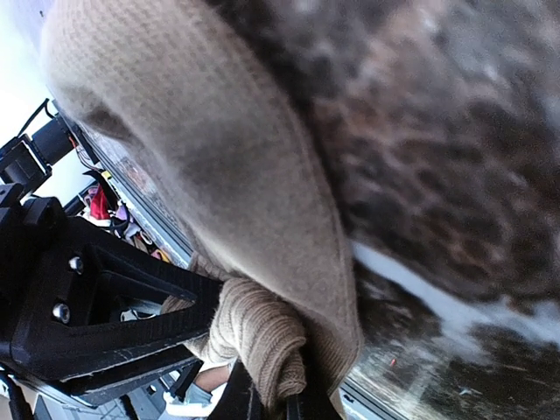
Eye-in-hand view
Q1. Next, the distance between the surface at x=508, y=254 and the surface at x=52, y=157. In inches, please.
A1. Approximately 20.0 inches.

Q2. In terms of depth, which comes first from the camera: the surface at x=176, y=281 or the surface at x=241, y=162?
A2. It looks like the surface at x=241, y=162 is nearer.

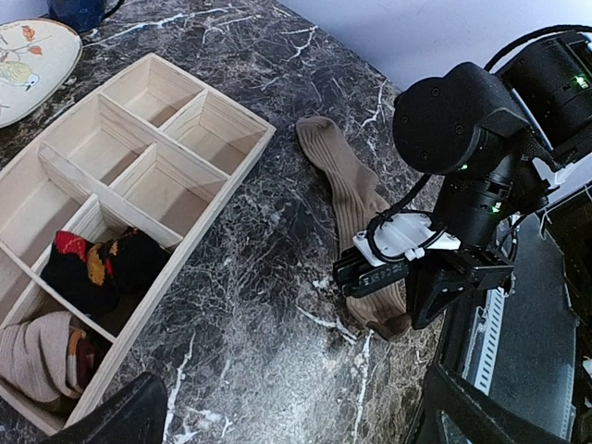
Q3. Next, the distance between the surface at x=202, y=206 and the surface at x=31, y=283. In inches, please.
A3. Approximately 6.5 inches.

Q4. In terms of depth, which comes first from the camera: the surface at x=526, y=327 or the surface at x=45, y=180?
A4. It looks like the surface at x=45, y=180 is nearer.

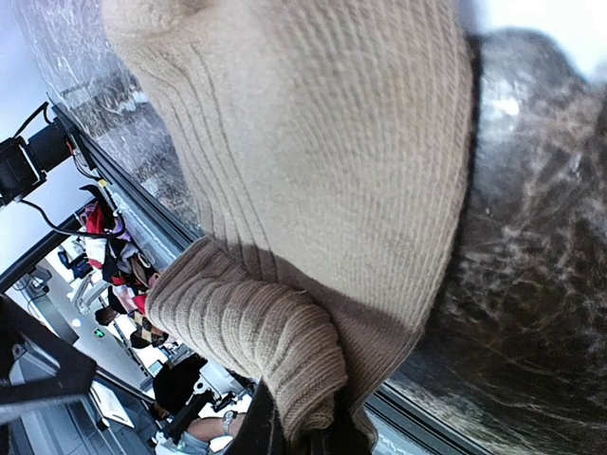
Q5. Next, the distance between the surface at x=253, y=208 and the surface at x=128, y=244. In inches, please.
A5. Approximately 23.9 inches.

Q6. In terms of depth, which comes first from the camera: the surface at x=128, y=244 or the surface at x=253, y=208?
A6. It looks like the surface at x=253, y=208 is nearer.

